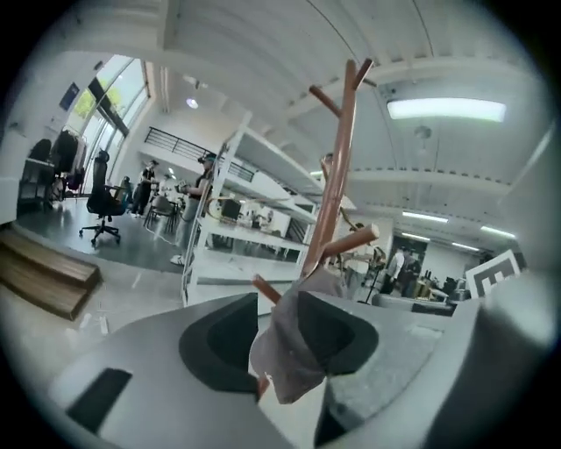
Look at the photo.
how far apart the point at x=246, y=274 and the rack seen at x=337, y=174
In metres, please.

Roughly 1.29 meters.

From where this photo was taken, how far away is the point at x=168, y=277? In metres, please.

Roughly 1.25 meters.

